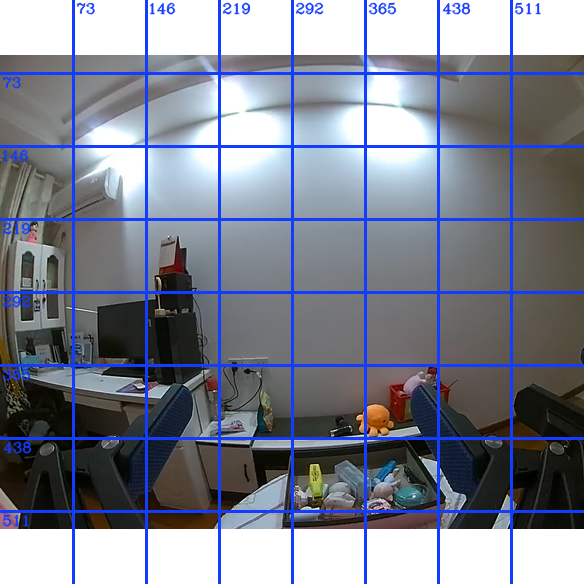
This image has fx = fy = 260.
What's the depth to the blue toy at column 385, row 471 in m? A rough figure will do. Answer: 0.4
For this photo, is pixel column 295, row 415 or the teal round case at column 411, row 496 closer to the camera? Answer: teal round case at column 411, row 496
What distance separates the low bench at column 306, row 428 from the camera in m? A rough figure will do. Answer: 1.3
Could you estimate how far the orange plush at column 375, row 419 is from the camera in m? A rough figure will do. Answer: 1.2
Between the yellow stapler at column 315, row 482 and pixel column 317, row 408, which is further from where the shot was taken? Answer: pixel column 317, row 408
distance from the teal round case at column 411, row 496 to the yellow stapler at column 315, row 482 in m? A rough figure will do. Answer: 0.2
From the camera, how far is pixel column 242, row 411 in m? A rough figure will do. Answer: 1.5
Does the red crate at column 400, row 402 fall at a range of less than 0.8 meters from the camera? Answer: No.
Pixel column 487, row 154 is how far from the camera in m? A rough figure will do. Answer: 1.5
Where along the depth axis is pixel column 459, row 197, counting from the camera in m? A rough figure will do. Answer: 1.5
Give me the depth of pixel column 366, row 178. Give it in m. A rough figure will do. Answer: 1.5
